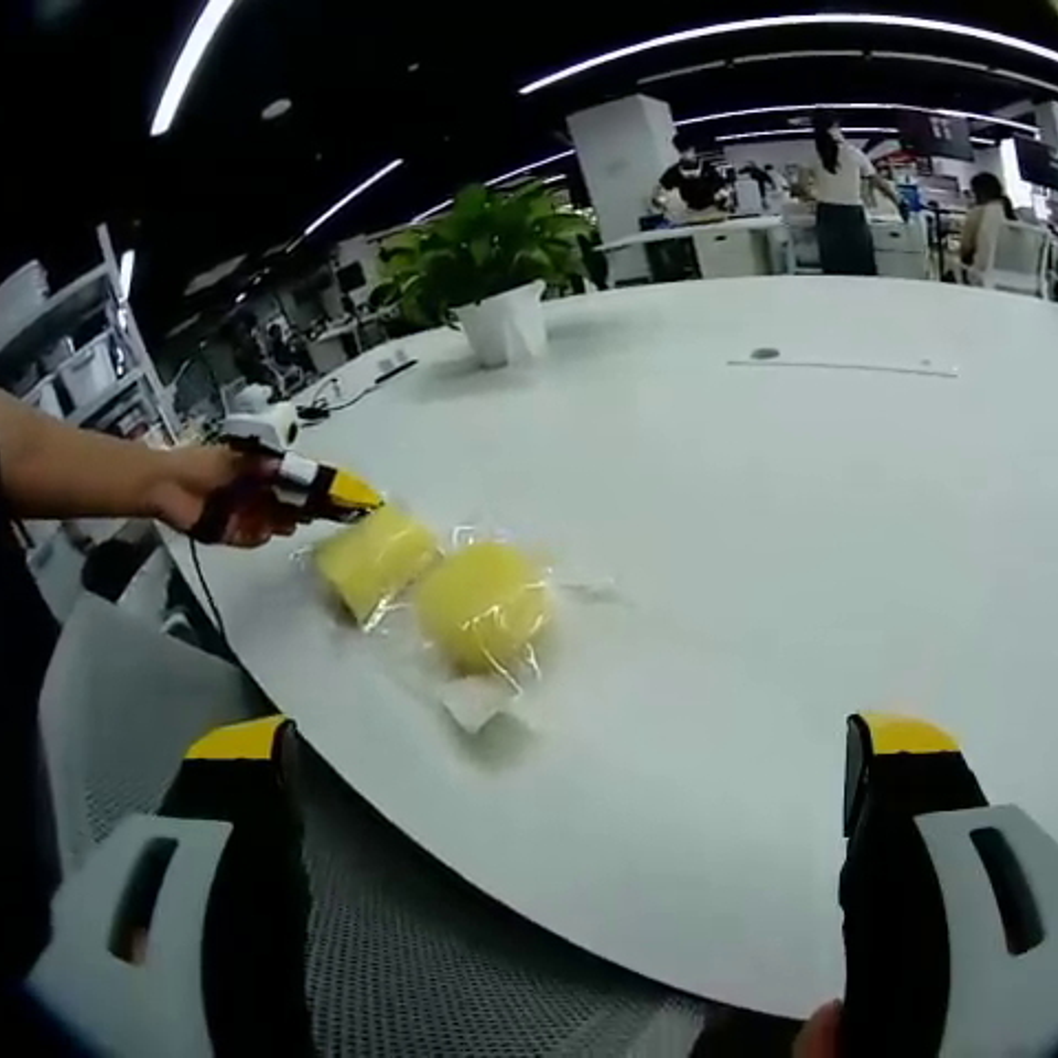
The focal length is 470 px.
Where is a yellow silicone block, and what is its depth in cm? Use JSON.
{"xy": [483, 605], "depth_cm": 25.1}
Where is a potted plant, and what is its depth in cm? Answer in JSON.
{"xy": [477, 270], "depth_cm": 66.2}
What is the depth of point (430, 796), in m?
0.200
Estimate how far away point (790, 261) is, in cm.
251.7
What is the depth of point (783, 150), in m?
4.286
